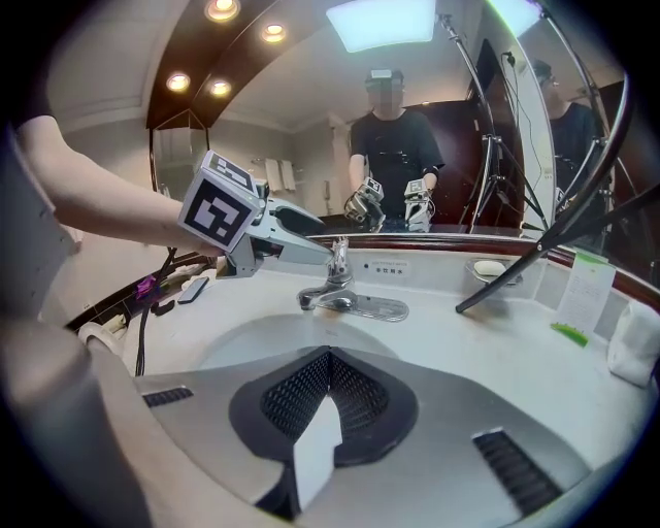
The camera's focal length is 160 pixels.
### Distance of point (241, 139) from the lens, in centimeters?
114.5

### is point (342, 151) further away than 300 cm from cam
No.

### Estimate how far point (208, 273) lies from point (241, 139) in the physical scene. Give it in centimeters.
144.5

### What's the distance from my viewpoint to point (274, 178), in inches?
59.3

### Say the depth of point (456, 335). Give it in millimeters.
206

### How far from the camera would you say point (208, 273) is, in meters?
0.621

